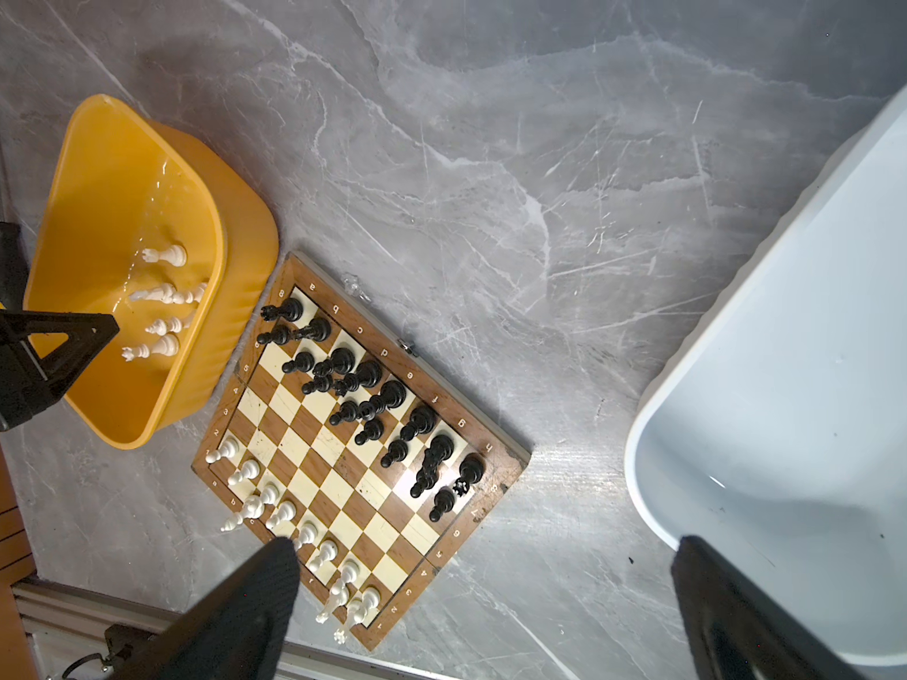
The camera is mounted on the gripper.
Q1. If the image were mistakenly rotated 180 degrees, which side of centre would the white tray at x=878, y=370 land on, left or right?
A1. Left.

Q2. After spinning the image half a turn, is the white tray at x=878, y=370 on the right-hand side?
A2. No.

